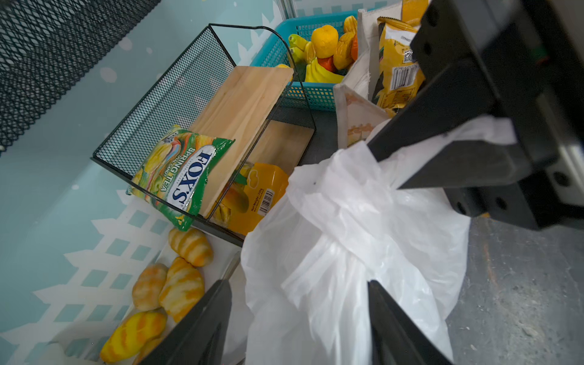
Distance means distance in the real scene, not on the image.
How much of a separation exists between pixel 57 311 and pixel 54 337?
0.150 ft

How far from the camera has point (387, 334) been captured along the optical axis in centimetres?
7.1

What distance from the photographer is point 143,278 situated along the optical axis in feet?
1.33

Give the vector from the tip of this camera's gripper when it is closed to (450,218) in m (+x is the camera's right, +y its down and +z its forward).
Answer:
(0.103, -0.025, 0.040)

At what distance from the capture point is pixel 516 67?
0.07 metres

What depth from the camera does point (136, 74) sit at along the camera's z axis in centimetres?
37.2

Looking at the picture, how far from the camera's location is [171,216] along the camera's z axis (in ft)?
0.89

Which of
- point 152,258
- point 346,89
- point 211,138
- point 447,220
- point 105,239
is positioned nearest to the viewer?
point 447,220

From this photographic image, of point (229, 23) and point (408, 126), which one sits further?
point (229, 23)

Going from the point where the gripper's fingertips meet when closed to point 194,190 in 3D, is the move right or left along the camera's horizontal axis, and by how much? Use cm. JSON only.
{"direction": "left", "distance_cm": 13.5}

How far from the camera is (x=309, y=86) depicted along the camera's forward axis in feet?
1.44

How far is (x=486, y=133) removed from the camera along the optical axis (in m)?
0.07

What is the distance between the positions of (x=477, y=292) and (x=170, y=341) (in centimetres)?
38.3

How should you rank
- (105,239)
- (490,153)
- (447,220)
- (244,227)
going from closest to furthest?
(490,153), (447,220), (244,227), (105,239)

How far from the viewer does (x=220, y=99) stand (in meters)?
0.40

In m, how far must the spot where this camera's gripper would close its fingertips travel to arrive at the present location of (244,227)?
0.28

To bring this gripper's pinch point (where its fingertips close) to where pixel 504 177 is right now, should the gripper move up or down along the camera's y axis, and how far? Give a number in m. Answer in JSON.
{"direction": "up", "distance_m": 0.050}

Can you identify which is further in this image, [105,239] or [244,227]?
[105,239]

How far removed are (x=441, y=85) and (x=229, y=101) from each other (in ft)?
1.24

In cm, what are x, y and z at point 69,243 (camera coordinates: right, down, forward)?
(-39.1, 10.8, 35.2)

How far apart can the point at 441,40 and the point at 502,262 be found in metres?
0.35

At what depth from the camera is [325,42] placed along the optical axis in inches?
19.01

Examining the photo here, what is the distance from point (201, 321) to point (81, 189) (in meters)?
0.44

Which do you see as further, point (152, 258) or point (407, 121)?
point (152, 258)

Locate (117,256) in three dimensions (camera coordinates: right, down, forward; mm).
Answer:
(-365, 154, 419)

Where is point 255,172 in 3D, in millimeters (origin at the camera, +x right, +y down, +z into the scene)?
(-78, -7, 393)

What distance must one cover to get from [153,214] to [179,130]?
9.03 inches
